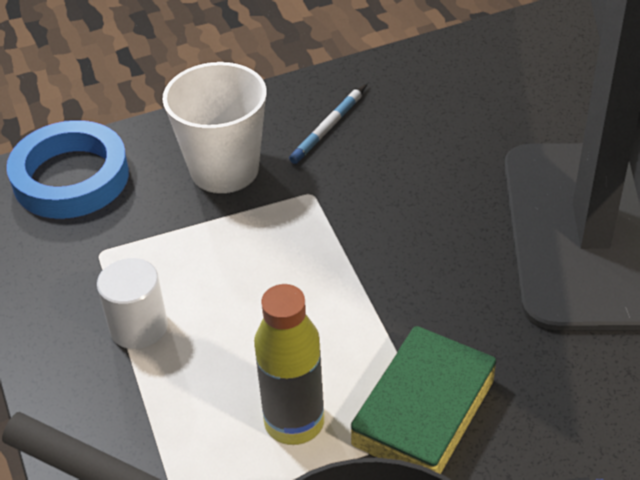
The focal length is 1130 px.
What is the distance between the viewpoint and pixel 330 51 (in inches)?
98.43

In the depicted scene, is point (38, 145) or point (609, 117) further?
point (38, 145)

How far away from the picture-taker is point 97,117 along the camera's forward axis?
2372 mm

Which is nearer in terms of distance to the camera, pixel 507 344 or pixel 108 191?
pixel 507 344

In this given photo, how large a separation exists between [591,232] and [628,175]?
0.10m

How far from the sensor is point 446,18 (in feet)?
8.43

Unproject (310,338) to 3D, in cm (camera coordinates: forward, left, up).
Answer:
(78.1, 0.7, -6.8)

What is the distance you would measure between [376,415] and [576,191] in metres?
0.29

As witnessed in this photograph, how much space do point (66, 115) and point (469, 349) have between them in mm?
1678

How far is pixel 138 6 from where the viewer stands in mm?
2649

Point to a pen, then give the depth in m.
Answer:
(326,125), 1.090 m

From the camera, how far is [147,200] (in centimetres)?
103.9

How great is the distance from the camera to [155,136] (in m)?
1.10

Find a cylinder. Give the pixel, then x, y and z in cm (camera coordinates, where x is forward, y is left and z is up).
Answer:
(133, 303), at (87.8, 14.4, -4.9)

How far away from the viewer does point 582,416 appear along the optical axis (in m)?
0.86

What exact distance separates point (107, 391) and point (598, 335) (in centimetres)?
39.3

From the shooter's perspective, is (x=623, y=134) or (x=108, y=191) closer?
(x=623, y=134)

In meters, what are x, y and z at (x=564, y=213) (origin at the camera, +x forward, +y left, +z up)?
(0.994, -0.214, 0.023)

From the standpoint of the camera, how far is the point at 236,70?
102.9cm
